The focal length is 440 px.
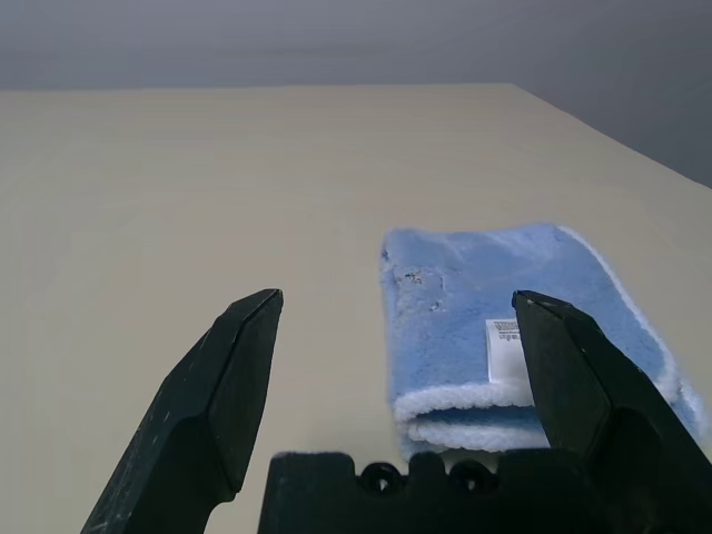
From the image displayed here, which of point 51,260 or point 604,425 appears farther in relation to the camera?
point 51,260

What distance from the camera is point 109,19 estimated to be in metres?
0.797

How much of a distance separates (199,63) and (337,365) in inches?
32.09

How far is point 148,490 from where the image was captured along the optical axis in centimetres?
6.7

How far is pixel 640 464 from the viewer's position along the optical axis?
7.4 cm

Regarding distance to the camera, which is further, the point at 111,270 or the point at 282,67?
the point at 282,67

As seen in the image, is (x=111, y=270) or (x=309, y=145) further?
(x=309, y=145)

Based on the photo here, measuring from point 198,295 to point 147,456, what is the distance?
21.9 cm

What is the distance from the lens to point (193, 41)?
82.3cm

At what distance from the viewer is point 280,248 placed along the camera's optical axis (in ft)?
1.078

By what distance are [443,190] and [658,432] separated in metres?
0.364

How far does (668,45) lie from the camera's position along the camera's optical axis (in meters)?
0.886

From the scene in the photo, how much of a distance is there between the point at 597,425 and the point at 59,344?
0.262 m

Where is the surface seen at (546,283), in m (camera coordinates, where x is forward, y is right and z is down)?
(0.208, 0.094, 0.007)

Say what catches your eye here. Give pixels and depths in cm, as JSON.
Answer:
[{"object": "folded blue towel", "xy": [462, 300], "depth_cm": 19.8}]

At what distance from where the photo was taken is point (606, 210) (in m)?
0.380

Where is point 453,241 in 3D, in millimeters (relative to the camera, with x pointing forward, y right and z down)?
(250, 59, -15)

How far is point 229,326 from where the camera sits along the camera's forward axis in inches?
3.87
